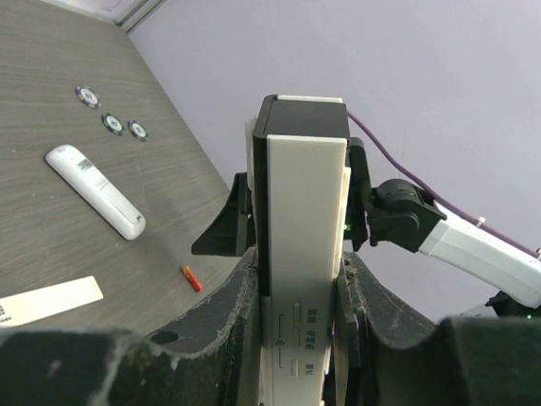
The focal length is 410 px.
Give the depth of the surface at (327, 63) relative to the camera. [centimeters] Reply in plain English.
From where the picture was taken, the surface at (327, 63) is about 81.4 centimeters away.
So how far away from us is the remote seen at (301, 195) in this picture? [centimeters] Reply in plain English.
From where the picture was taken, the remote seen at (301, 195) is about 10.0 centimeters away.
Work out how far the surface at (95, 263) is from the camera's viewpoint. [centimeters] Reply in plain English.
Along the camera's viewing axis, the surface at (95, 263) is 48.9 centimeters out.
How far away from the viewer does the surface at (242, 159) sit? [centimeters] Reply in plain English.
The estimated depth of the surface at (242, 159) from the camera is 90.0 centimeters.
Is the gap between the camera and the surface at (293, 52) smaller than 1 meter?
Yes.
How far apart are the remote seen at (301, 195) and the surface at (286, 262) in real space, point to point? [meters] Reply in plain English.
The distance of the remote seen at (301, 195) from the surface at (286, 262) is about 0.022 meters.
